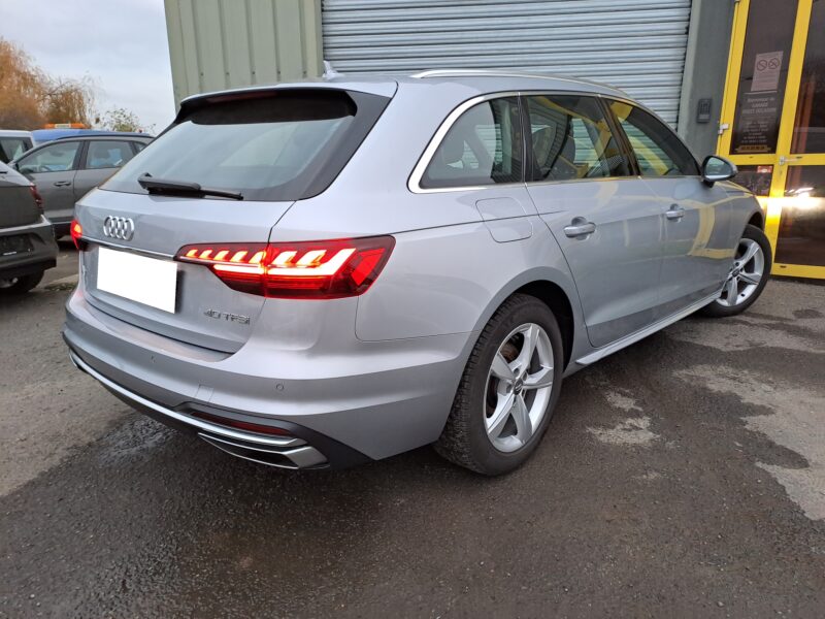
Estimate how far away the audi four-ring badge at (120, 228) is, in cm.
180.4
